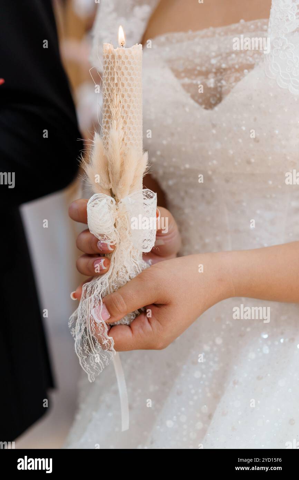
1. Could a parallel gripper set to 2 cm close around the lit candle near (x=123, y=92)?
No
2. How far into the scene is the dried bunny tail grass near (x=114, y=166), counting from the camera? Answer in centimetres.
68.0 cm
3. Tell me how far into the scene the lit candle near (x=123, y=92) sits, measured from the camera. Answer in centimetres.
65.6 cm
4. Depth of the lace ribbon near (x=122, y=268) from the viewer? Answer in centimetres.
73.7 cm
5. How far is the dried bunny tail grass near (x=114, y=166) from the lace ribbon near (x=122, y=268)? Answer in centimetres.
14.2 cm
